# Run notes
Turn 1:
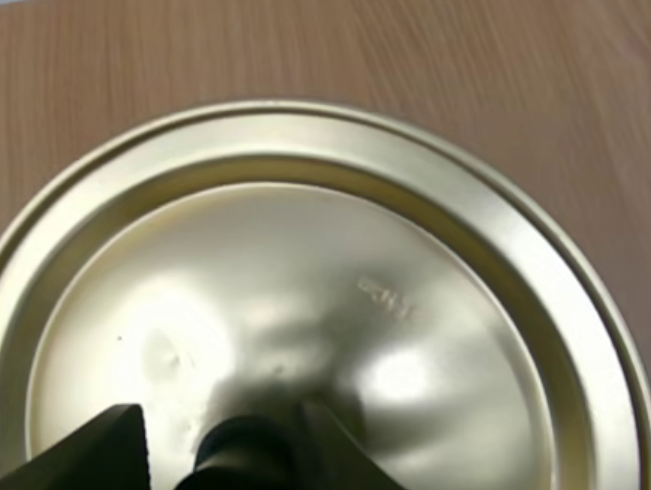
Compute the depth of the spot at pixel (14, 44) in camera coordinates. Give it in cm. approx. 25.9 cm
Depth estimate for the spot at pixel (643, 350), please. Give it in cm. approx. 22.2 cm
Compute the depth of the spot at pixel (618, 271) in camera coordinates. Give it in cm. approx. 23.0 cm
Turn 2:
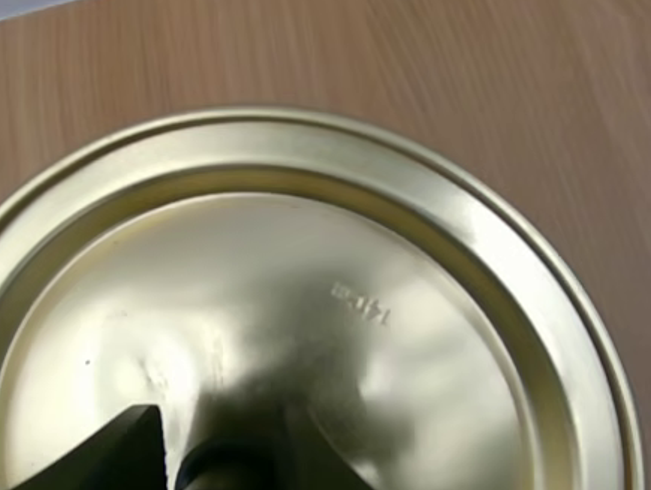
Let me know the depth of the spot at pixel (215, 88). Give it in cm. approx. 28.4 cm
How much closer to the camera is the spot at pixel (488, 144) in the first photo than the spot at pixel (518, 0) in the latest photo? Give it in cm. 4.0 cm
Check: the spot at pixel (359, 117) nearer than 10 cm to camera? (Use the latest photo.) no
